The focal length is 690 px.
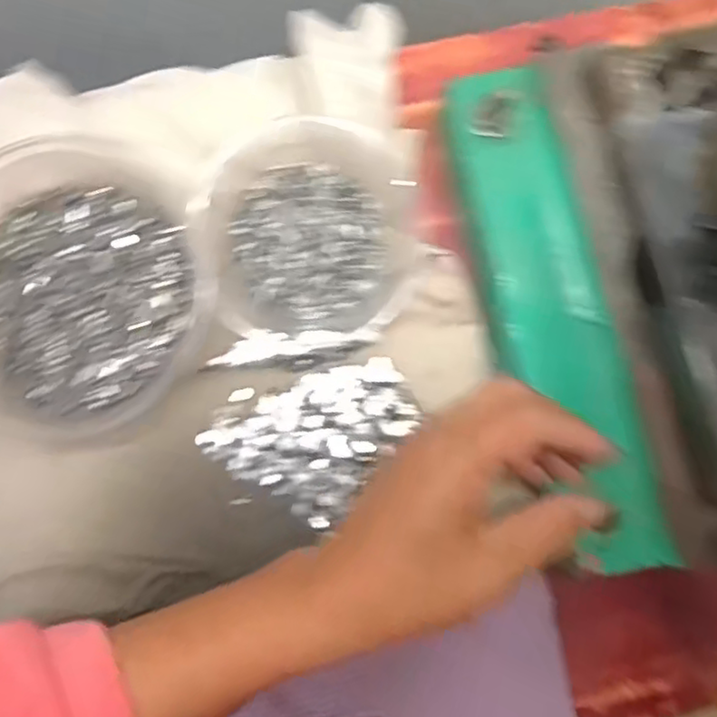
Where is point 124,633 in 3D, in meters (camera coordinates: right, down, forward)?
(-0.100, 0.112, 0.311)

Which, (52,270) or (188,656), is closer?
(188,656)

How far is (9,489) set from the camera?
373 millimetres

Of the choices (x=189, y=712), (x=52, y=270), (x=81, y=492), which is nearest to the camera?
(x=189, y=712)

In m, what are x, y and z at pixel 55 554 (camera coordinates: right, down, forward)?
(-0.164, 0.102, 0.385)

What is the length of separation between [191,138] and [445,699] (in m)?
0.33

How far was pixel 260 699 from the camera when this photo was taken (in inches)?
15.32

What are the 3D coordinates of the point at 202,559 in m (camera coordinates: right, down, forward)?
(-0.086, 0.105, 0.395)

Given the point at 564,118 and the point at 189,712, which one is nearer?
the point at 189,712

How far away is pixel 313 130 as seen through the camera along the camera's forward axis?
0.38 metres

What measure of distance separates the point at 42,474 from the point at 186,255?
5.55 inches

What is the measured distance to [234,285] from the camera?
1.260ft

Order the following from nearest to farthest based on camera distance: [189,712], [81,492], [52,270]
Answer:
[189,712] → [52,270] → [81,492]

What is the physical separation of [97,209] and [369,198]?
15.1 cm

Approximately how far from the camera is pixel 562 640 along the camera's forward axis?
40.0cm

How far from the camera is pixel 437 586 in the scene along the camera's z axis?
278mm

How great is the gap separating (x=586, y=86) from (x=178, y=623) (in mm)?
316

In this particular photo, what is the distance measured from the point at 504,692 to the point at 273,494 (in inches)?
6.11

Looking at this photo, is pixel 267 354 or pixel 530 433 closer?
pixel 530 433

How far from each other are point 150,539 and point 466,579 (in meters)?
0.19

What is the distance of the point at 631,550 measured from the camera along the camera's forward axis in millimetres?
362

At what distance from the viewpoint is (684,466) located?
13.72 inches

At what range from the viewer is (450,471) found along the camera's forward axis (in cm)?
27.7
